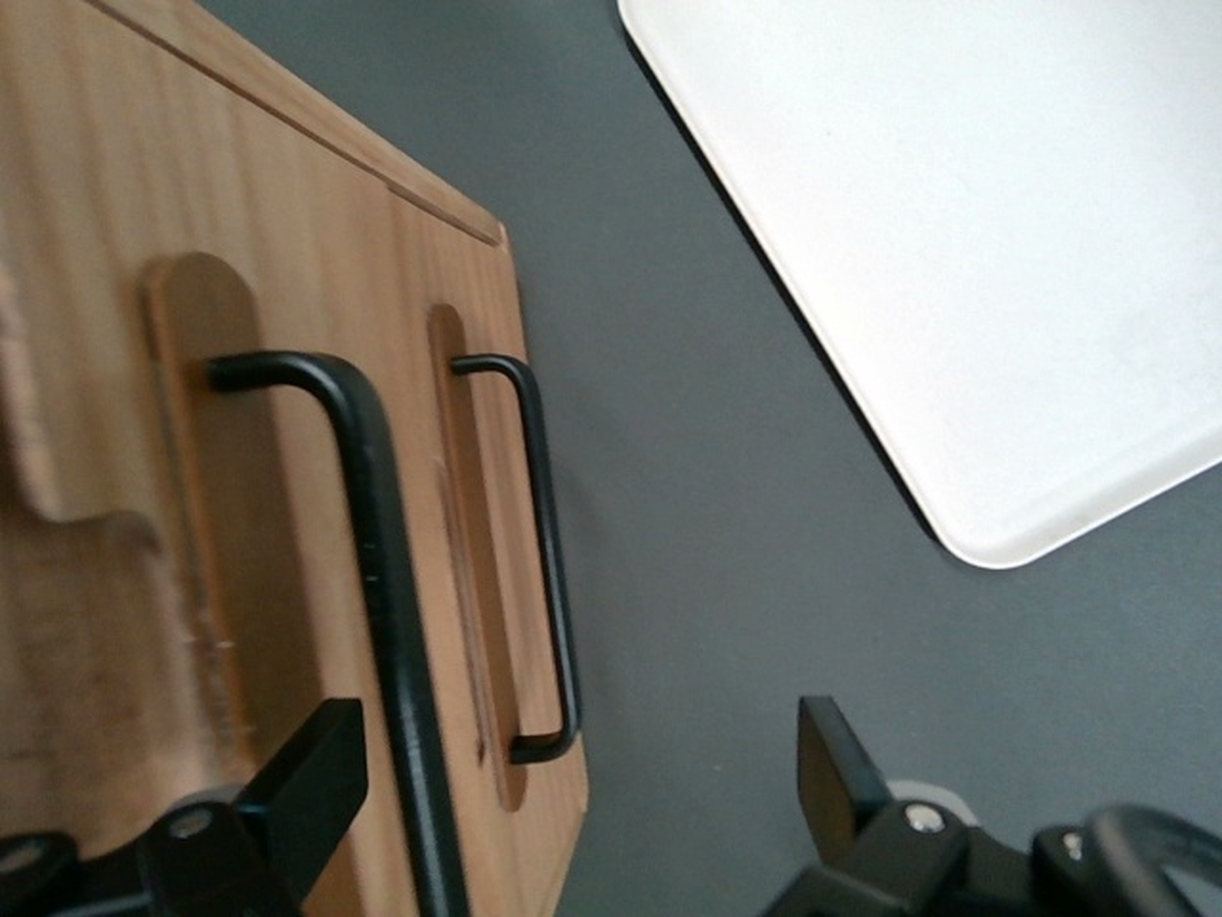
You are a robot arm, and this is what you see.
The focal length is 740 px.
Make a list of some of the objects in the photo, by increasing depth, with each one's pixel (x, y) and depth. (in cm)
- wooden cabinet: [174, 600]; 13.1 cm
- white tray: [999, 222]; 37.3 cm

